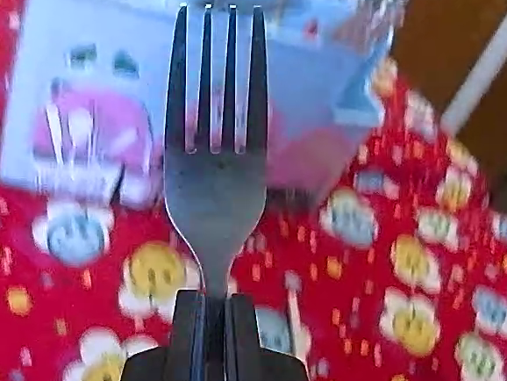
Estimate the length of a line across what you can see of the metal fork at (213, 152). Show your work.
Physical span ~ 2.7 cm
Edge pixels: (164, 151), (265, 154)
Span in pixels = sqrt((265 - 164)**2 + (154 - 151)**2) = 101 px
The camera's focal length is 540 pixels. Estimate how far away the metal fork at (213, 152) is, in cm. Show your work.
Distance from the camera = focal length * physical span / span in pixels = 540 * 2.7 / 101 = 14.4 cm
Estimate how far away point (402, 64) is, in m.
1.610
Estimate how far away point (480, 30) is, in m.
1.467
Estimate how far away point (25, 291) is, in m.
0.206
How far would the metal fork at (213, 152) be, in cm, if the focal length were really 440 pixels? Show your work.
Distance from the camera = focal length * physical span / span in pixels = 440 * 2.7 / 101 = 11.8 cm
